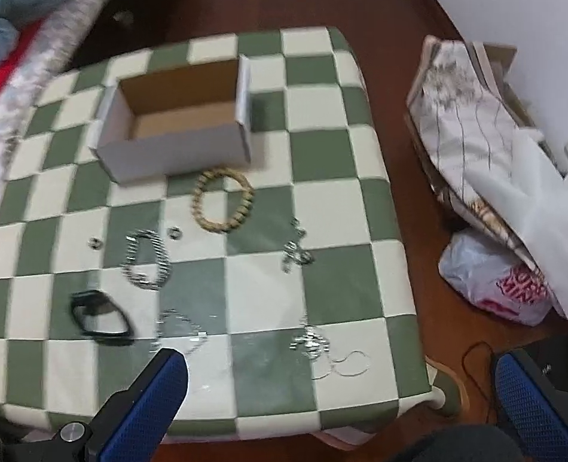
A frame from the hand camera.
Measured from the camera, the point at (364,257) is 15 inches away.
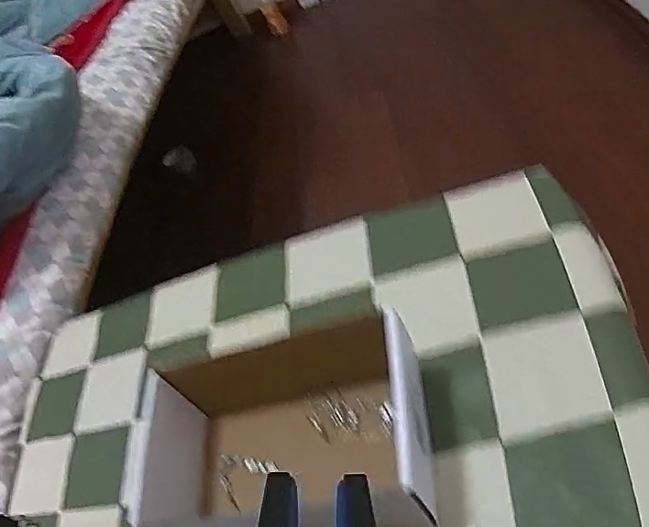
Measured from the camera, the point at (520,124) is 49 inches away.
